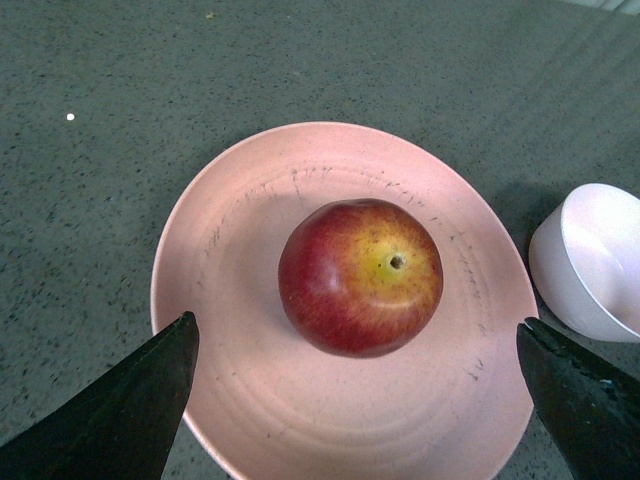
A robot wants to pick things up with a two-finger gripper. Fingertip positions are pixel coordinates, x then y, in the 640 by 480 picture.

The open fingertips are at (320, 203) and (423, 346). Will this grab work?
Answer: Yes

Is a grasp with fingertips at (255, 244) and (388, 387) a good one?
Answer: No

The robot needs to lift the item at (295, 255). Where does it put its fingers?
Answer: [[289, 217], [420, 347]]

